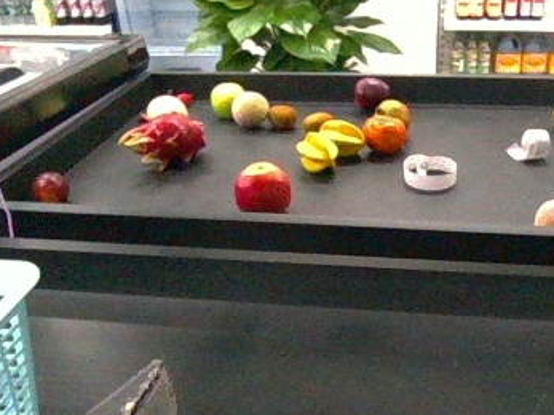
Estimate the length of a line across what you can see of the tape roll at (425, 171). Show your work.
Actual size ~ 9.3 cm
Opposite edges: (404, 173), (455, 173)
Apparent size = 455 - 404 = 51 px
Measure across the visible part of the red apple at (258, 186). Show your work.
Actual size ~ 8.9 cm
Opposite edges: (235, 186), (289, 186)
Apparent size = 289 - 235 = 54 px
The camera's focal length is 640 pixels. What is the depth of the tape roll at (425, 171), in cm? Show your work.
Distance from the camera = focal length * actual size / apparent size = 640 * 9.3 / 51 = 116.7 cm
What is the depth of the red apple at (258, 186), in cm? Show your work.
Distance from the camera = focal length * actual size / apparent size = 640 * 8.9 / 54 = 105.5 cm
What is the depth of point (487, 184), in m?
1.157
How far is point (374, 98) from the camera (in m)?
1.471
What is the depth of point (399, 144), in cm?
128.3
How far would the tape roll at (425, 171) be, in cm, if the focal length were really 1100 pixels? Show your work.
Distance from the camera = focal length * actual size / apparent size = 1100 * 9.3 / 51 = 200.6 cm
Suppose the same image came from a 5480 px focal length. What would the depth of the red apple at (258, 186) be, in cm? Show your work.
Distance from the camera = focal length * actual size / apparent size = 5480 * 8.9 / 54 = 903.2 cm
